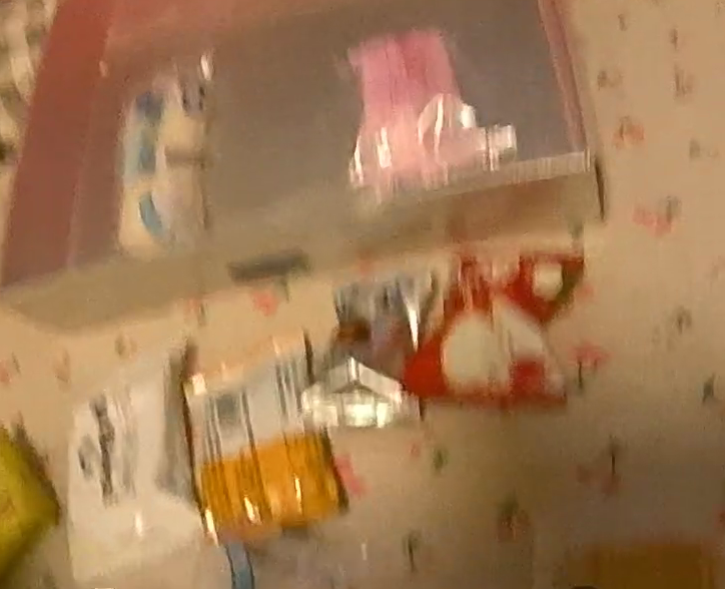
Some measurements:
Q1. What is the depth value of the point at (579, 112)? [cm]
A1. Around 24.0 cm.

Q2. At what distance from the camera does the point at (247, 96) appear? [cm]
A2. Around 34.6 cm.

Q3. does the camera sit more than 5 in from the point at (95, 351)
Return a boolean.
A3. True

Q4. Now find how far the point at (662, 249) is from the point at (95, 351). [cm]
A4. Around 24.0 cm.

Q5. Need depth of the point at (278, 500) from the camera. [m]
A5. Around 0.230 m.

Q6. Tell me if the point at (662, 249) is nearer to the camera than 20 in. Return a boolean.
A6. True

